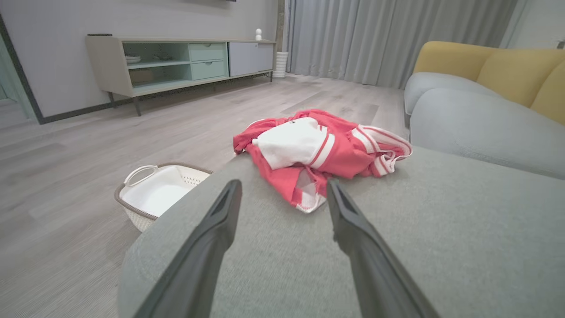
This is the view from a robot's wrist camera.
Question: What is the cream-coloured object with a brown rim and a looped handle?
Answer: It is a basket.

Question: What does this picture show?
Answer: A robot gripper faces a crumpled red and white garment on a grey cushioned seat, with a basket on the floor and a low cabinet behind.

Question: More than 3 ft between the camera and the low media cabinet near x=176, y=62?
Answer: yes

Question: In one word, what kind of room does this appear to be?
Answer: Lounge

